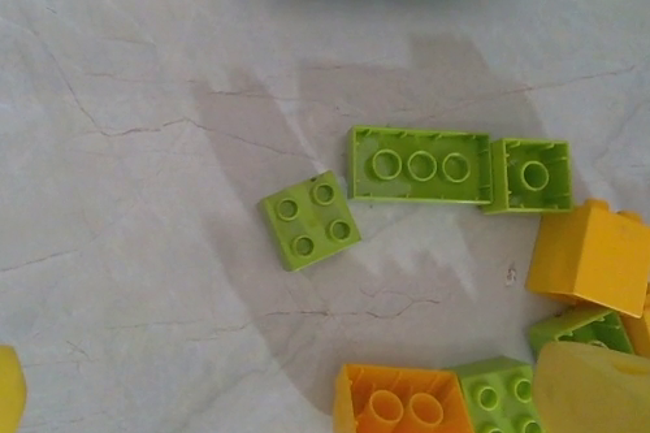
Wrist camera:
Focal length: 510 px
Question: As the image shows it, is the yellow-orange brick @ (594, 251) left or right of the green lego @ (308, 215)?
A: right
B: left
Answer: A

Question: Moving the green lego @ (308, 215) horizontally to reach the green brick @ (495, 385): right or left?
A: right
B: left
Answer: A

Question: Which vertical direction in the frame gets the yellow-orange brick @ (594, 251) over to the green brick @ (495, 385)?
A: down
B: up
Answer: A

Question: Regarding the picture, is the green brick @ (495, 385) down or up from the green lego @ (308, 215)?
A: up
B: down
Answer: B

